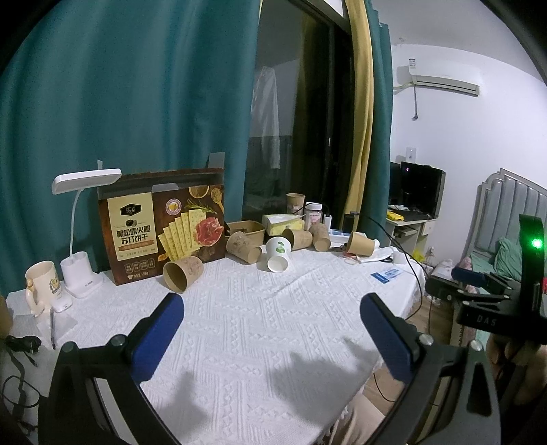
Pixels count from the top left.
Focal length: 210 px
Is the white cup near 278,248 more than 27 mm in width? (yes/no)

Yes

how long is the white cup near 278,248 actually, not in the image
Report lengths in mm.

99 mm

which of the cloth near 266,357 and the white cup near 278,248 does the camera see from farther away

The white cup

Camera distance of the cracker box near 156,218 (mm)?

446 mm

